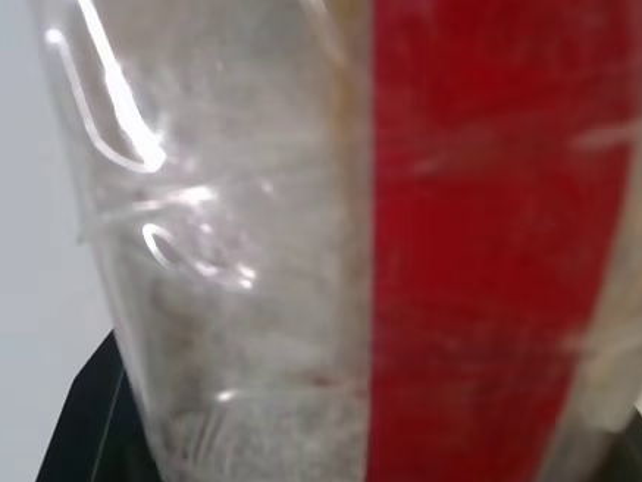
Relative to the camera, the surface at column 154, row 445 sits at a depth of 7.5 centimetres.
Relative to the camera, the surface at column 71, row 441 sits at a depth of 6.4 centimetres.
Relative to the camera, the surface at column 119, row 413 sits at a depth of 6.8 centimetres.
Relative to the camera, the surface at column 90, row 363 sits at a depth of 7.3 centimetres.
Relative to the camera, the surface at column 641, row 441 sits at a depth of 7.6 centimetres.
Relative to the camera, the surface at column 124, row 459 sits at a depth of 6.7 centimetres.
As the crow flies, the surface at column 90, row 363 to the surface at column 71, row 441 is 1.1 centimetres.
